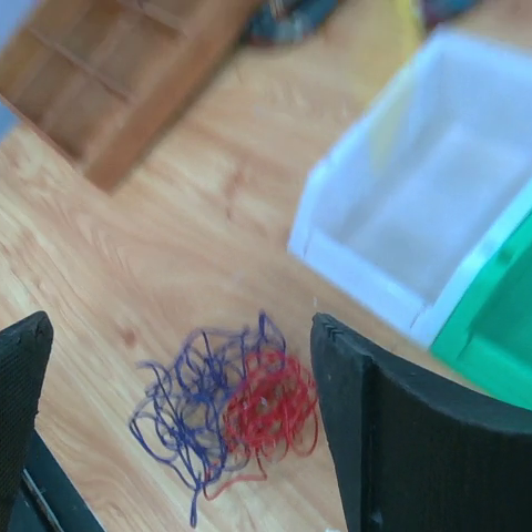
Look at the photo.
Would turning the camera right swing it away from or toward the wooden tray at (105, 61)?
Away from
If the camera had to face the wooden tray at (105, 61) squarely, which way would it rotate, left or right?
Left
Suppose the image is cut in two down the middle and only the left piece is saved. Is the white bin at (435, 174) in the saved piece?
No
